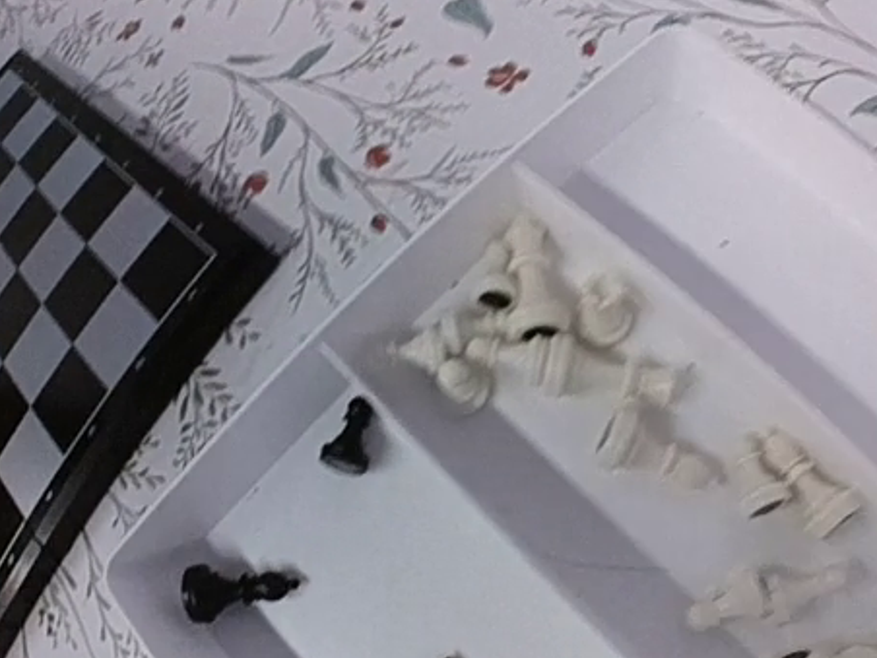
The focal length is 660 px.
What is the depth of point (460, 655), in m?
0.188
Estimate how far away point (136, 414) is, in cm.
21.2
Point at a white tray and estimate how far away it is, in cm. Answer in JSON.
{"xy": [831, 309], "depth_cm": 20.0}
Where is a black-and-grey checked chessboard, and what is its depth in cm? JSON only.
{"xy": [68, 280], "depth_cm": 22.7}
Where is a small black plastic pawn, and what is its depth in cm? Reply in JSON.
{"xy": [344, 451], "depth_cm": 19.8}
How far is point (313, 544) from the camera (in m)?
0.202
